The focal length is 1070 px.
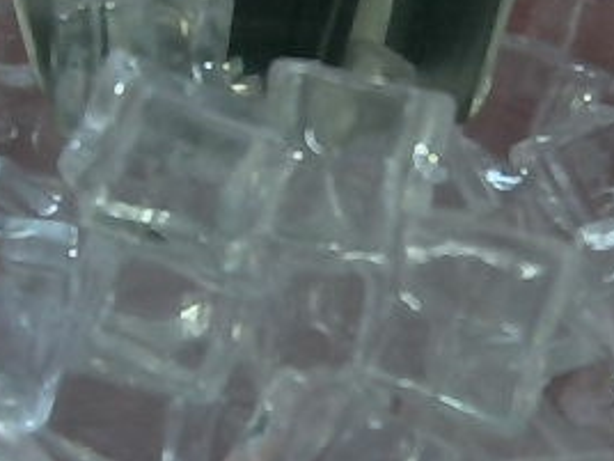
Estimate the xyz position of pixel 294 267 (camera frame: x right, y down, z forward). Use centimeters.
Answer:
(-0.2, 0.5, 14.7)

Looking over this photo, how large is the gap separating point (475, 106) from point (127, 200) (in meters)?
0.07

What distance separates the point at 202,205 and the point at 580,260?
0.196 ft

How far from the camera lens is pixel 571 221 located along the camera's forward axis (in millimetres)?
184

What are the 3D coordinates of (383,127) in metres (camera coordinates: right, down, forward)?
(0.012, -0.016, 0.170)

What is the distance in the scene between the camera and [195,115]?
167 millimetres

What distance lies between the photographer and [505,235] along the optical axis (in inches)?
5.84

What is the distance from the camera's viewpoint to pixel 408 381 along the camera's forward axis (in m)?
0.15

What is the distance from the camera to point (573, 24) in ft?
0.66

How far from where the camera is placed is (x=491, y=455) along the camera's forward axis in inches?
6.04

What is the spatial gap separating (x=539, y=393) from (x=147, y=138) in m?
0.07

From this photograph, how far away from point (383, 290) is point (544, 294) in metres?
0.02

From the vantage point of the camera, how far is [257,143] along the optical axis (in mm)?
169

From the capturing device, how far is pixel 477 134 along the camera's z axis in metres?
0.20

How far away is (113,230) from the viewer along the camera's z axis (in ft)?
0.48

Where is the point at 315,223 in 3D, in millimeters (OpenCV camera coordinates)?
(1, -1, 148)
